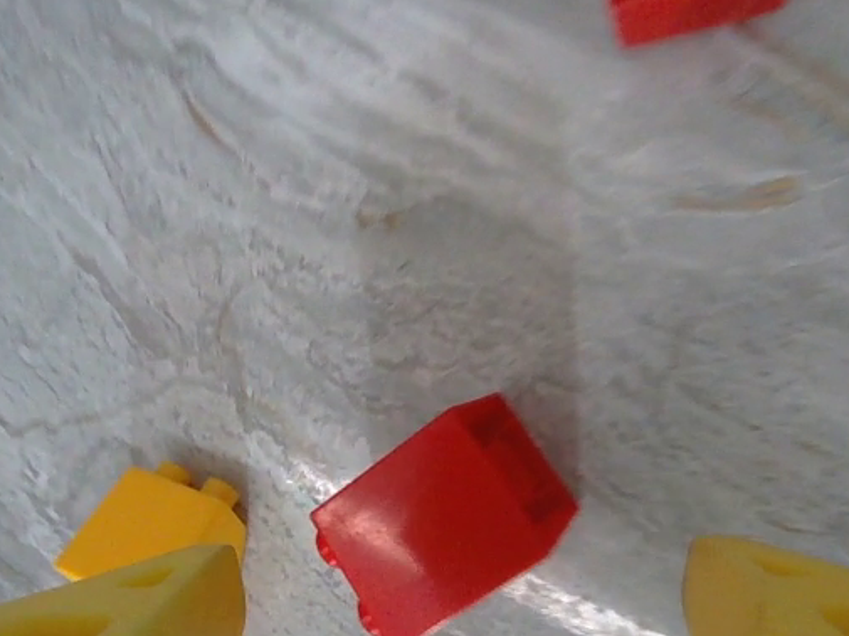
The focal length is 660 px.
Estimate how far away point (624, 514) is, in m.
0.140
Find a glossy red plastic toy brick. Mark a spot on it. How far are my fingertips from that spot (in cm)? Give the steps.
Where the fingertips would meet: pixel (463, 572), depth ≈ 9.3 cm
Glossy red plastic toy brick: pixel (446, 515), depth ≈ 12.0 cm
Ahead = object depth - fingertip depth = 12.0 - 9.3 = 2.7 cm
Right of the fingertips ≈ -0.3 cm
Down from the fingertips ≈ 0.0 cm
Total distance = √(ahead² + right² + down²) = √(2.7² + (-0.3)² + 0.0²) = 2.7 cm
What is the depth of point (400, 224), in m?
0.158
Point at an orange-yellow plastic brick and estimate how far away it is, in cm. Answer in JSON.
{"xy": [152, 522], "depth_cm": 15.9}
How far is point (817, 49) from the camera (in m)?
0.127
